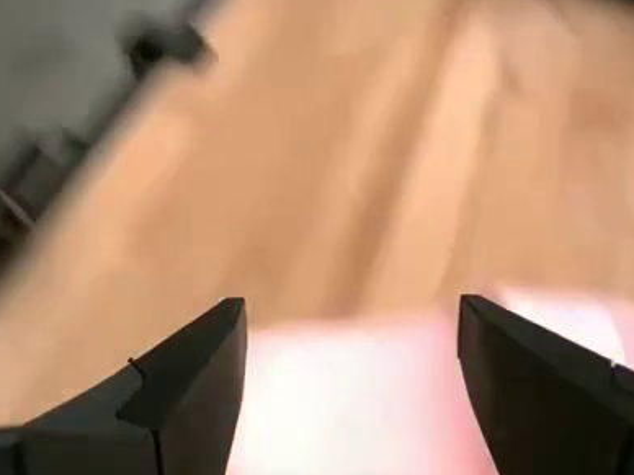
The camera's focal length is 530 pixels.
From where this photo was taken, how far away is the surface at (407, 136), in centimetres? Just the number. 36.7
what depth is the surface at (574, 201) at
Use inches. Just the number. 14.1
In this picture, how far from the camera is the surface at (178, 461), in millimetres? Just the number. 66
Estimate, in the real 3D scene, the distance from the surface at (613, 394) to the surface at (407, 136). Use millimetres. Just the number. 315
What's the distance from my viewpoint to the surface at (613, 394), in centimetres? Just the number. 6.6
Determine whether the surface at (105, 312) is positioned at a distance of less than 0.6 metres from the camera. Yes
